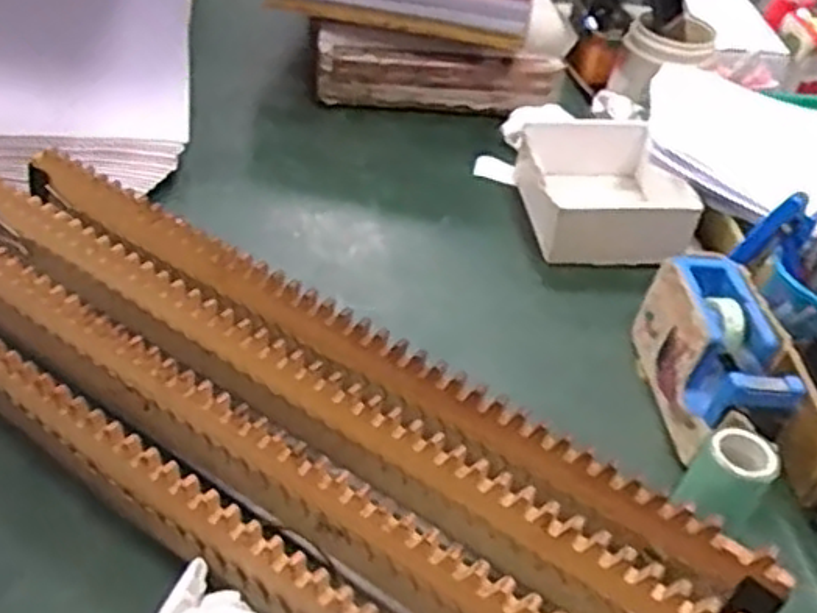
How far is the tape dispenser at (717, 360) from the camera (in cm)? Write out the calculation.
Edge pixels: (689, 254), (771, 438)
Real size ≈ 13.7 cm
Size in pixels = √((771 − 689)² + (438 − 254)²) = 201 px
Focal length ≈ 890 px
Depth = focal length × real size / size in pixels = 890 × 13.7 / 201 = 60.7 cm
